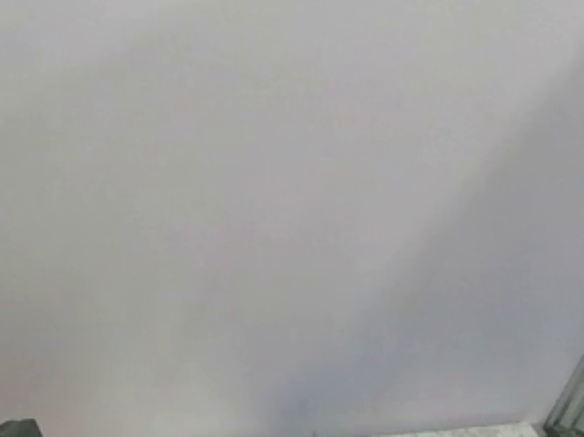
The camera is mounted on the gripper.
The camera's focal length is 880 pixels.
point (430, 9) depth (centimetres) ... 75.9
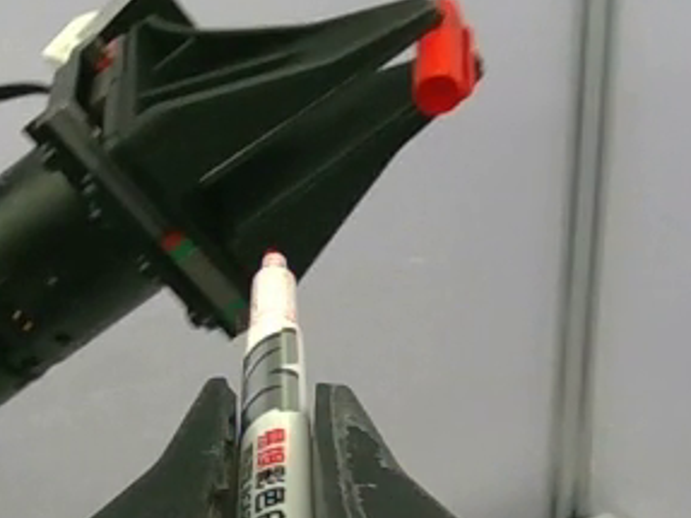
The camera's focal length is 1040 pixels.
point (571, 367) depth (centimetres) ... 103.1
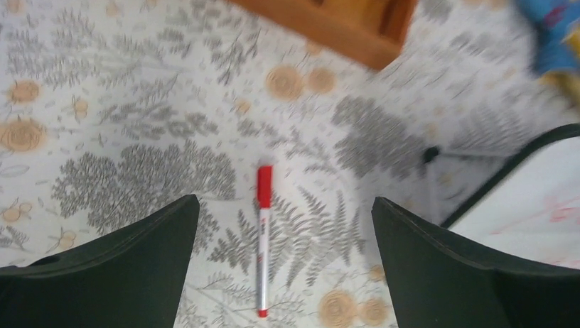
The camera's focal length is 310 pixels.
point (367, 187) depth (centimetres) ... 32.7
